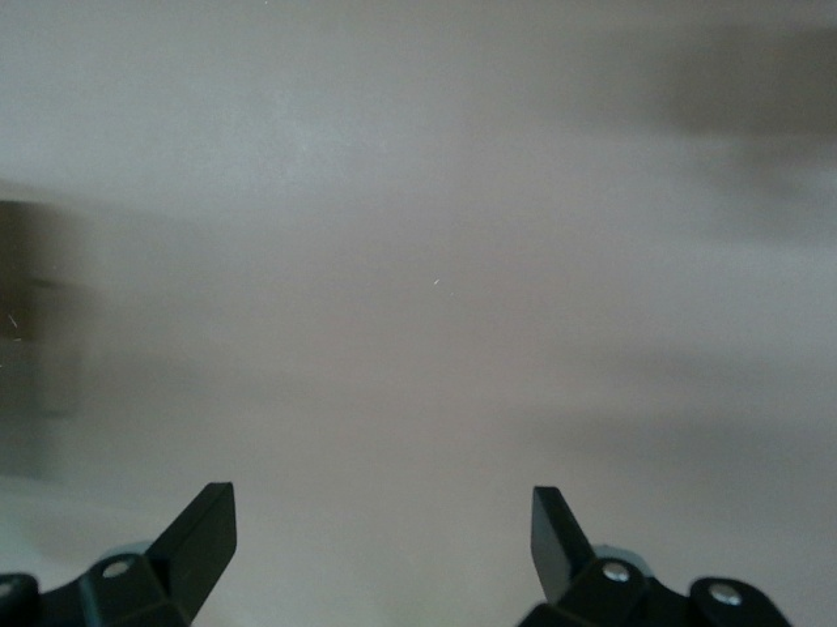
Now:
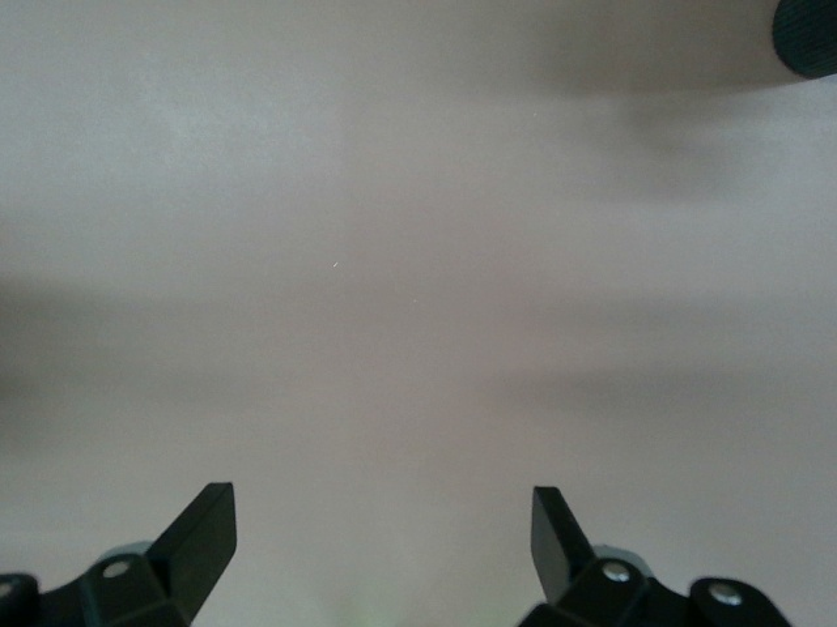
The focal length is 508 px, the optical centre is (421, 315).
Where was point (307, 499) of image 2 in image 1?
[383, 510]
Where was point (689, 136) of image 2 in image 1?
[810, 179]
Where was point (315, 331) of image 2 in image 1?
[410, 344]
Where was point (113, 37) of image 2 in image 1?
[255, 58]
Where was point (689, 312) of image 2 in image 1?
[795, 359]
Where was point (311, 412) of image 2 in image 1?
[397, 423]
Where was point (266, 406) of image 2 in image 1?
[353, 414]
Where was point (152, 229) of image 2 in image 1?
[267, 235]
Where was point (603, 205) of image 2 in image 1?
[712, 243]
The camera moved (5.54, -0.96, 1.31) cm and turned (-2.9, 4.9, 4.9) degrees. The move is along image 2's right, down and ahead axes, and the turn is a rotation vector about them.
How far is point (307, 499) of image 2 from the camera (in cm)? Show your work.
Same point in image 1: (383, 510)
Lens distortion: small
With the camera's turn undone = (383, 510) rotated by (2.9, -4.9, -4.9) degrees = (356, 487)
Disparity in x = 356 − 307 = 49 px
Pixels from centre = 356 − 421 = -65 px
Depth = (focal length × move right − pixels from centre × move ahead) / disparity = (508 × 5.54 − (-65) × 1.31) / 49 = (2814.32 − (-85.15)) / 49 = 2899.47 / 49 = 59.2 cm
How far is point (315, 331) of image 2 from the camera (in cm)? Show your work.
Same point in image 1: (410, 344)
Lens distortion: small
With the camera's turn undone = (410, 344) rotated by (2.9, -4.9, -4.9) degrees = (368, 321)
Disparity in x = 368 − 315 = 53 px
Pixels from centre = 368 − 421 = -53 px
Depth = (focal length × move right − pixels from centre × move ahead) / disparity = (508 × 5.54 − (-53) × 1.31) / 53 = (2814.32 − (-69.43)) / 53 = 2883.75 / 53 = 54.4 cm
